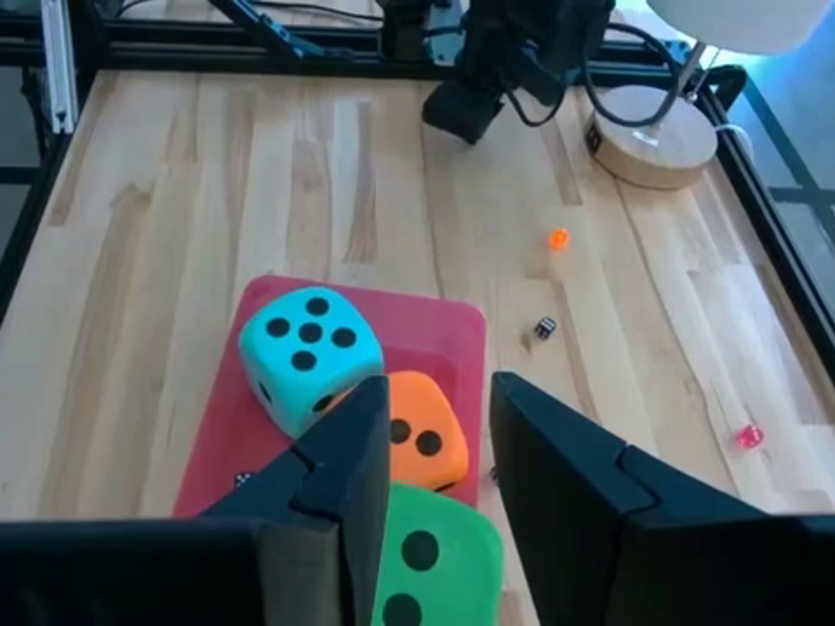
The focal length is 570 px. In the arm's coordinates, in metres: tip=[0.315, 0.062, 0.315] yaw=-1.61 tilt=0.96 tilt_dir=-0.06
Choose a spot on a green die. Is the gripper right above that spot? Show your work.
Green die: pixel (428, 557)
Where the gripper would land: (411, 567)
Offset right in the picture ≈ 0.008 m
Offset up in the picture ≈ 0.004 m
Picture right, in the arm's axes = (cos(yaw), sin(yaw)) = (cos(-1.61), sin(-1.61)) = (-0.039, -0.999)
Picture up, in the arm's axes = (-sin(yaw), cos(yaw)) = (0.999, -0.039)
Move = offset right × picture right + offset up × picture up = 0.008 × (-0.039, -0.999) + 0.004 × (0.999, -0.039) = (0.004, -0.008) m
Target = tip + move = (0.315, 0.062) + (0.004, -0.008) = (0.319, 0.054) m
Distance to move = √(0.004² + (-0.008)²) = 0.009 m
Lined up (within 0.02 m)? 0.009 < 0.02, so yes
